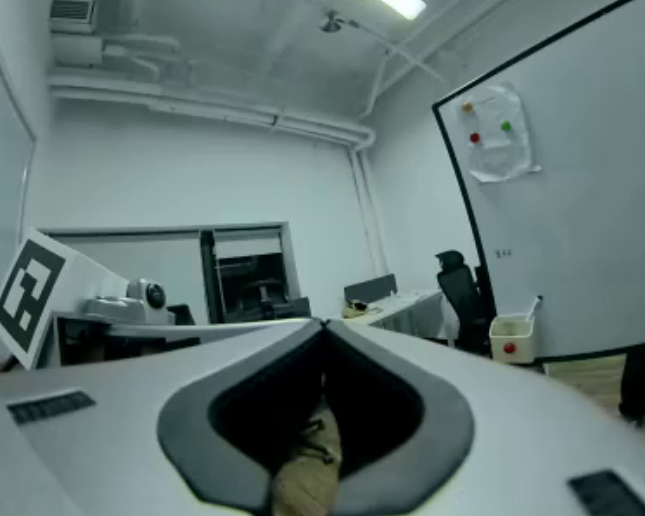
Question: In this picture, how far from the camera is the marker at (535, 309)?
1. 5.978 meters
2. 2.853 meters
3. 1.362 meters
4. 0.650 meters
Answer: 4

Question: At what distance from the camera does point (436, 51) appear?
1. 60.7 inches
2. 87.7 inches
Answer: 2

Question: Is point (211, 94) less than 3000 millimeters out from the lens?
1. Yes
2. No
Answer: 1

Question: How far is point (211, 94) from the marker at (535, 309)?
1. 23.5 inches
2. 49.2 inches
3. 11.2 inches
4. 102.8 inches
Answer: 4

